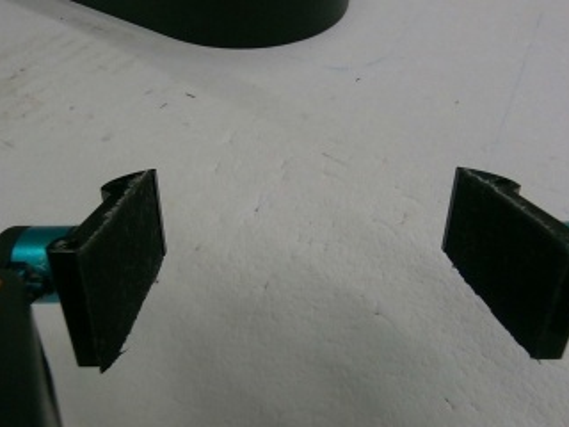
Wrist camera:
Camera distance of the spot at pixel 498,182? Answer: Looks like 94 mm.
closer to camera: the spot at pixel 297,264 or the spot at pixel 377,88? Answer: Closer: the spot at pixel 297,264
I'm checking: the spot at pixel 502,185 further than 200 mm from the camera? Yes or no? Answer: no
